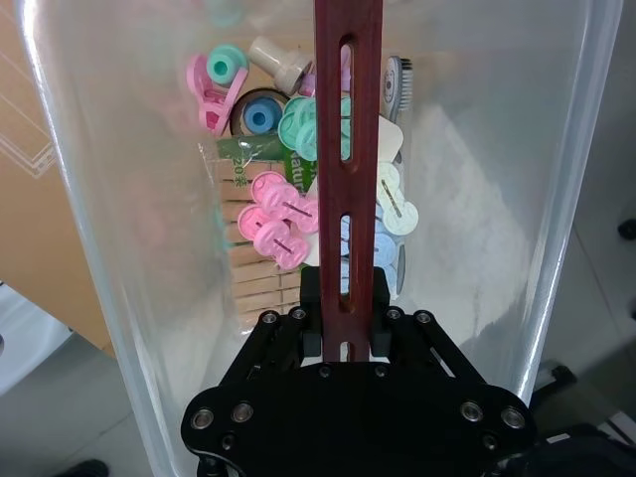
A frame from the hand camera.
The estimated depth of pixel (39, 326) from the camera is 0.75 meters.
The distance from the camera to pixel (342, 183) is 0.14 meters.
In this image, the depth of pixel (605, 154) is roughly 1.10 meters.
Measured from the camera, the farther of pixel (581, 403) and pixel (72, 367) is pixel (581, 403).
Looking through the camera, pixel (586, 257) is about 1.21 meters away.
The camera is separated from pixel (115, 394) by 1.14 meters.
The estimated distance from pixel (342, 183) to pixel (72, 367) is 1.25 meters.
